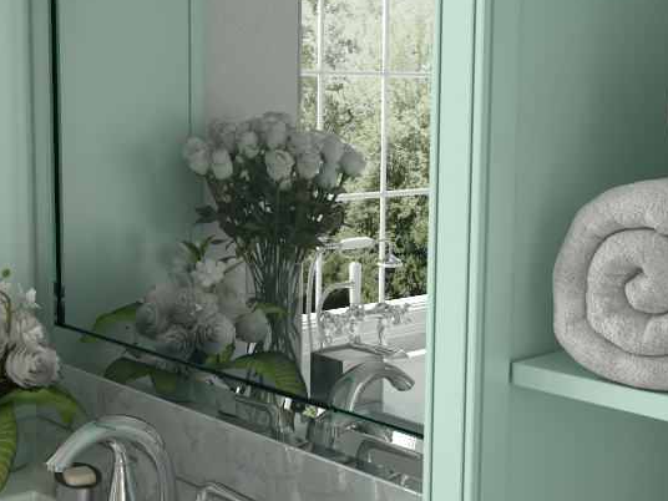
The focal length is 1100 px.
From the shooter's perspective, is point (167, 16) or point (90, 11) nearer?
point (167, 16)

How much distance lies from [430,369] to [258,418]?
2.88 ft

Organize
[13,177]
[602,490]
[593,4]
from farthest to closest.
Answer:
[13,177]
[602,490]
[593,4]

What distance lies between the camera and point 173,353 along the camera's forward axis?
1.95 meters

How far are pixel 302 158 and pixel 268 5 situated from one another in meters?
0.24

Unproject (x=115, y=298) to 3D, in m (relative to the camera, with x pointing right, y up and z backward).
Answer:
(-0.42, -0.09, -2.07)

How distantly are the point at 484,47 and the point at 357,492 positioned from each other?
0.91 metres

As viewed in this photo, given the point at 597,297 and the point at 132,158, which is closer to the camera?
the point at 597,297

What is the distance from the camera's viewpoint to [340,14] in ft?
5.18

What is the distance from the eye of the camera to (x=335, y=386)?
1.65 m

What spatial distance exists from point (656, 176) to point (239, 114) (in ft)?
2.78

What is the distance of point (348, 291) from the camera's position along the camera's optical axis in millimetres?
1616

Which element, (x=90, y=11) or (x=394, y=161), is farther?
(x=90, y=11)

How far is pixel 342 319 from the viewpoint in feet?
5.35

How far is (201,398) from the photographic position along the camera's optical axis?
1.87m

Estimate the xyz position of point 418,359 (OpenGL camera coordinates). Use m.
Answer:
(0.11, -0.15, -1.53)

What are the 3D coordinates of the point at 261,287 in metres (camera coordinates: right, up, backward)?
(-0.12, -0.06, -1.76)

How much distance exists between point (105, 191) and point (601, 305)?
1.38m

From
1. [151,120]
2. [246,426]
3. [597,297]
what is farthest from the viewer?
[151,120]

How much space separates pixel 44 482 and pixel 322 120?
2.70 ft

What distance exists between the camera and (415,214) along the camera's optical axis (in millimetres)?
1511

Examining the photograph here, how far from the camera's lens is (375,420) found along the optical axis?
1.60 metres

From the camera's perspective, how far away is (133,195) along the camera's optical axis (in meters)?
2.00
